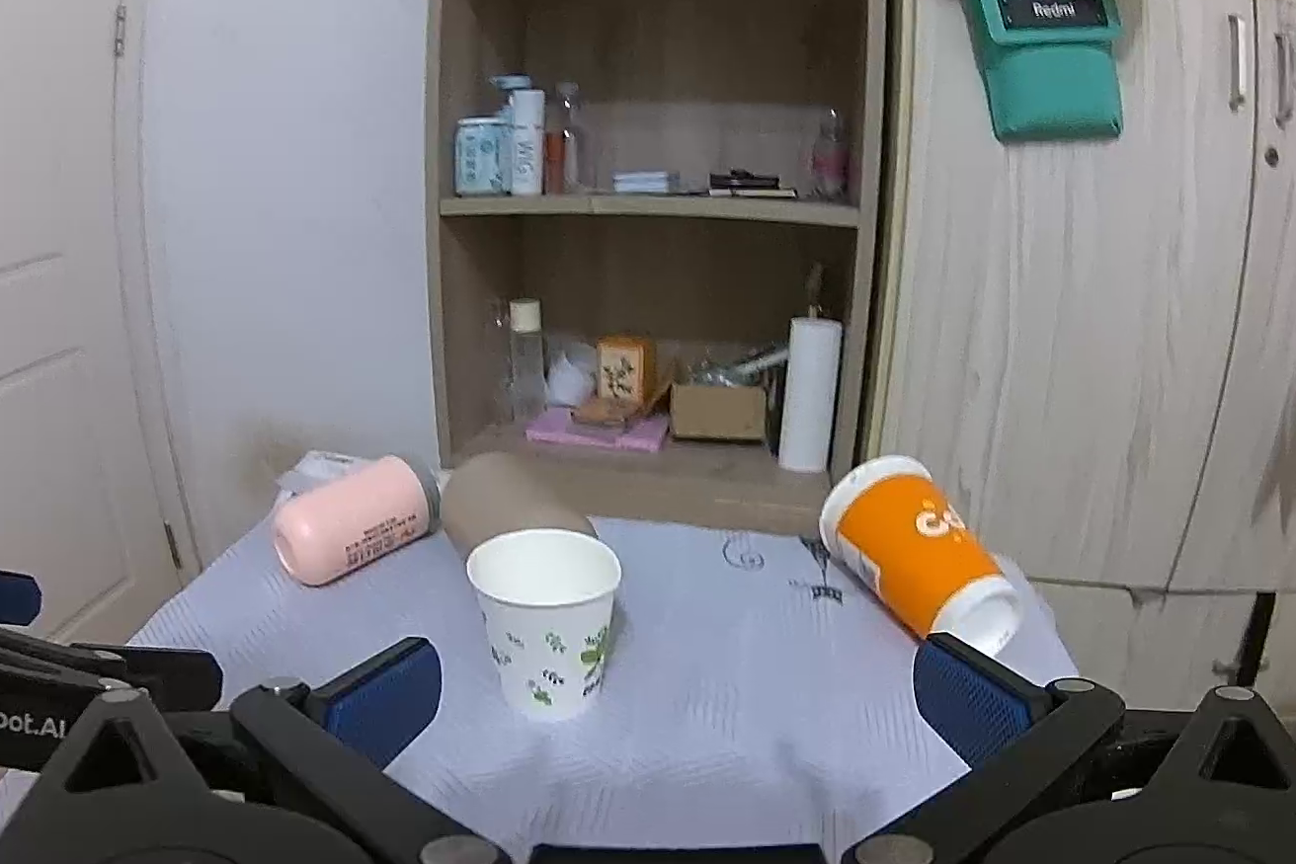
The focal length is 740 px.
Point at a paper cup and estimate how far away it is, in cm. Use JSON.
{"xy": [551, 622], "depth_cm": 32.4}
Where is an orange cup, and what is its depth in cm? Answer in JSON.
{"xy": [922, 558], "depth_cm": 41.4}
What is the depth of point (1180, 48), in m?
0.495
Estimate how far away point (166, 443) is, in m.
1.304
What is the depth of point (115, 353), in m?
1.131
